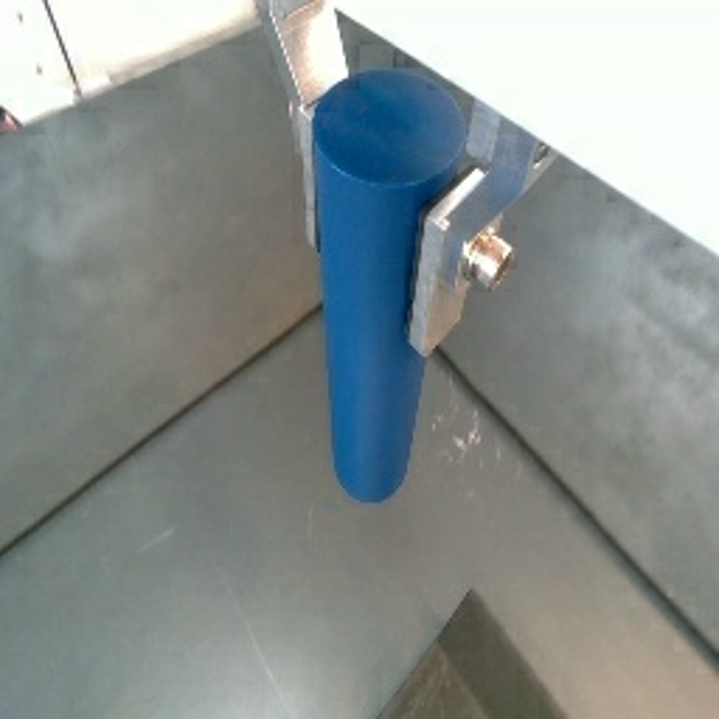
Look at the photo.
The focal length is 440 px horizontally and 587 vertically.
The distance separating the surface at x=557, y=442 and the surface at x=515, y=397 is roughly 1.8 inches.
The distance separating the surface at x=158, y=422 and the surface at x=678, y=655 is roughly 17.0 inches.
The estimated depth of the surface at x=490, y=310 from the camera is 16.0 inches.
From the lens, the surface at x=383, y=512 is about 14.3 inches away.
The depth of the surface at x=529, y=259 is 15.3 inches.
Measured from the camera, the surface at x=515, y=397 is 15.4 inches away.
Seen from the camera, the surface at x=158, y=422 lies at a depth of 15.4 inches.
